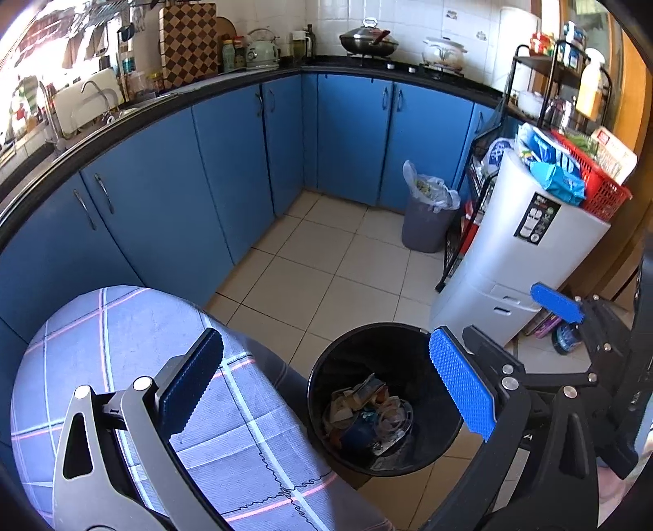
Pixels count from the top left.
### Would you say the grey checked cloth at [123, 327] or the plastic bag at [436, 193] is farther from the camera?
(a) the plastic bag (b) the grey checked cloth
(a) the plastic bag

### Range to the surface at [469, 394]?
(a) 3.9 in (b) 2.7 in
(b) 2.7 in

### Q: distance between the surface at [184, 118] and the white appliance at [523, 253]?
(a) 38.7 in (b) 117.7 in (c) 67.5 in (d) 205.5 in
(a) 38.7 in

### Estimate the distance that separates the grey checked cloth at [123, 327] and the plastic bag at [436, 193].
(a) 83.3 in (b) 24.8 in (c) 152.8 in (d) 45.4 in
(d) 45.4 in

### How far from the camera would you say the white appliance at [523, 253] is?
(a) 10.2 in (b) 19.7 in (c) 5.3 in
(b) 19.7 in

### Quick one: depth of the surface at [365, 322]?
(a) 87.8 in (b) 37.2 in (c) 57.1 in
(b) 37.2 in

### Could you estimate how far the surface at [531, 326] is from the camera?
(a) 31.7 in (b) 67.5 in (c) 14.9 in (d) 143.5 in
(a) 31.7 in

